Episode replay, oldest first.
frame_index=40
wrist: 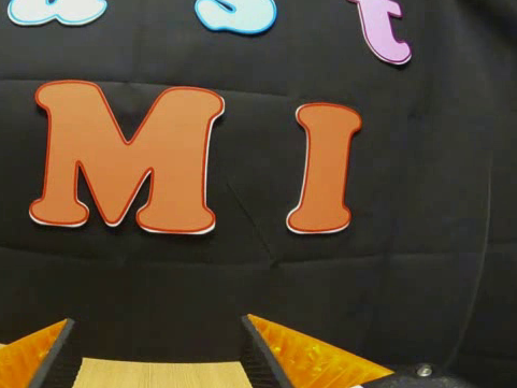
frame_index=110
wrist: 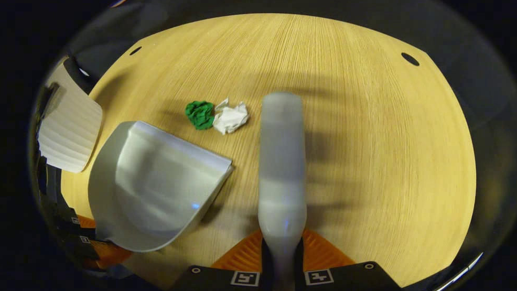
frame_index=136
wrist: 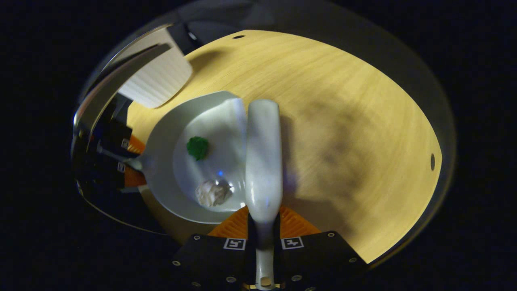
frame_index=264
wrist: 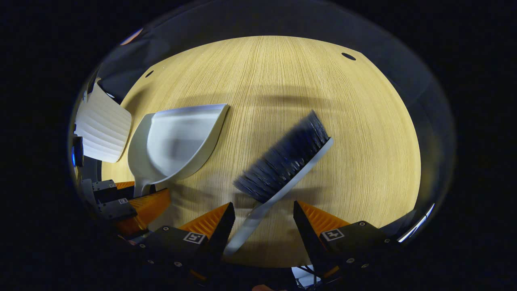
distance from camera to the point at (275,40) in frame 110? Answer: 24.2 cm
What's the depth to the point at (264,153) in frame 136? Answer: 11.3 cm
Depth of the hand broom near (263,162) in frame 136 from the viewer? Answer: 11.1 cm
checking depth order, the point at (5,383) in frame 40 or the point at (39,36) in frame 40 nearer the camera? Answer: the point at (5,383) in frame 40
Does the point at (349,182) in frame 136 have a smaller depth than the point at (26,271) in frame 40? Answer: yes
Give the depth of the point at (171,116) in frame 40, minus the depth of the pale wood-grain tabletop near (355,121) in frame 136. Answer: 40.4 cm
